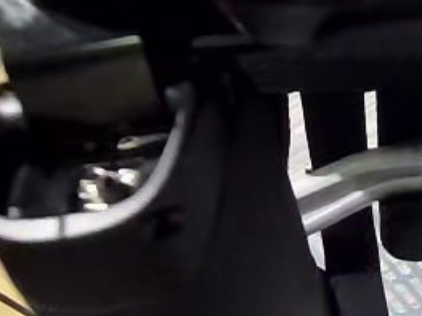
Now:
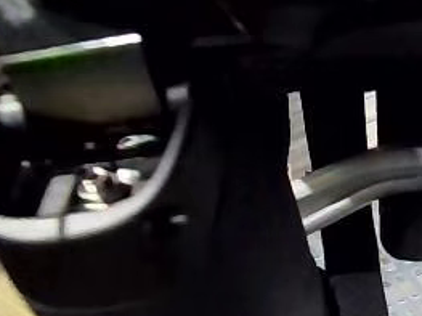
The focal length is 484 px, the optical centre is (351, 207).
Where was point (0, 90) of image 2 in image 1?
on the gripper
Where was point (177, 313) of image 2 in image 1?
on the gripper
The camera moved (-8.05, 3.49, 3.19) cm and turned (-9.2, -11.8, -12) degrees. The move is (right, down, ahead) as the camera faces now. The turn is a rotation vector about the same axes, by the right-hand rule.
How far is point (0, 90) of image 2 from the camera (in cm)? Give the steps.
In image 1: it moves with the camera, so can't triangulate
Depth ≈ 5.9 cm
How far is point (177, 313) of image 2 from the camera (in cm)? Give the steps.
In image 1: it moves with the camera, so can't triangulate
Depth ≈ 6.1 cm
